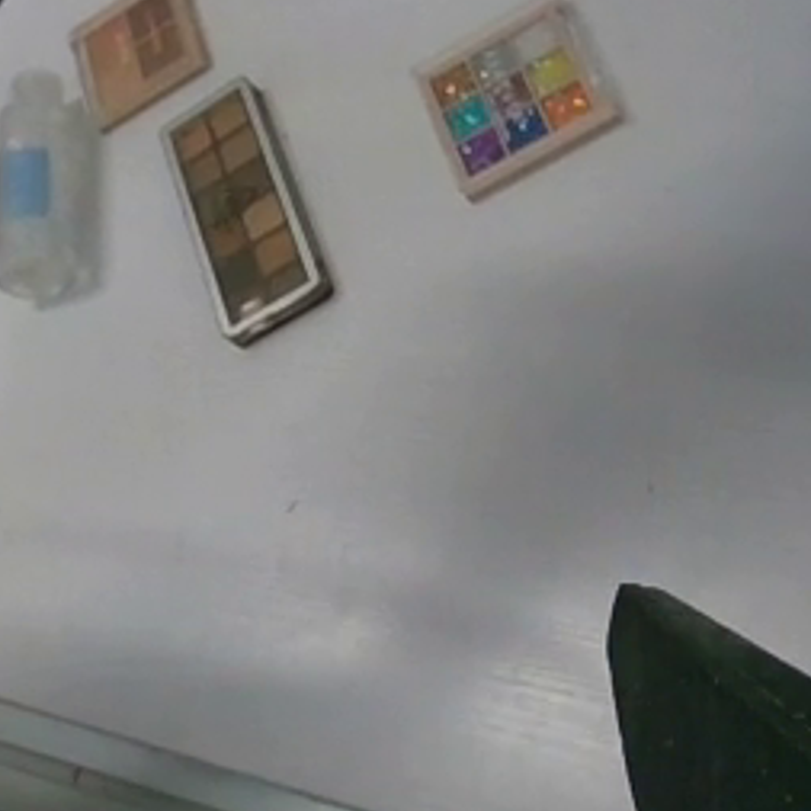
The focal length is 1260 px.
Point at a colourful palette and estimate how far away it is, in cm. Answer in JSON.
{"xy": [511, 94], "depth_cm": 52.8}
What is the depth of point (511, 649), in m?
0.460
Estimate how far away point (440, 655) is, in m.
0.473
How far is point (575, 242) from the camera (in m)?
0.497
